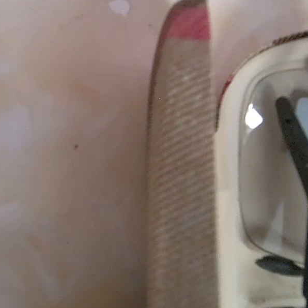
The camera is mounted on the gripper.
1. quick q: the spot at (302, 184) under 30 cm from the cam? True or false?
True
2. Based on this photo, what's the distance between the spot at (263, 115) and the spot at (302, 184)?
Around 2.4 cm
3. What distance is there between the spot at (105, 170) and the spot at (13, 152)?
Around 2.9 cm
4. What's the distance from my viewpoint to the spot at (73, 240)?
Around 10.2 cm
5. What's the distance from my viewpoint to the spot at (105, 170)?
Around 10.8 cm
